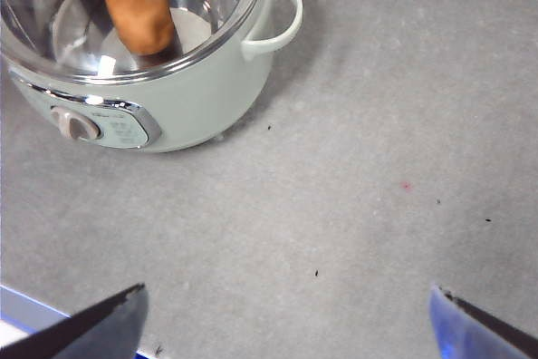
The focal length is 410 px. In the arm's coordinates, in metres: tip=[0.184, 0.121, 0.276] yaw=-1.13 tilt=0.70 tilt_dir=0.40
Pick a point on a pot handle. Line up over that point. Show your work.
Pot handle: at (252, 49)
Going straight down, the gripper lands at: (282, 335)
Offset right in the picture ≈ -0.033 m
Offset up in the picture ≈ 0.219 m
Picture right, in the arm's axes = (cos(yaw), sin(yaw)) = (cos(-1.13), sin(-1.13)) = (0.427, -0.904)
Picture up, in the arm's axes = (-sin(yaw), cos(yaw)) = (0.904, 0.427)
Move = offset right · picture right + offset up · picture up = -0.033 · (0.427, -0.904) + 0.219 · (0.904, 0.427) = (0.184, 0.123) m
New position = tip + move = (0.184, 0.121) + (0.184, 0.123) = (0.368, 0.244) m
Distance to move = √(0.184² + 0.123²) = 0.221 m
Already lined up (within 0.02 m)? 0.221 ≥ 0.02, so no
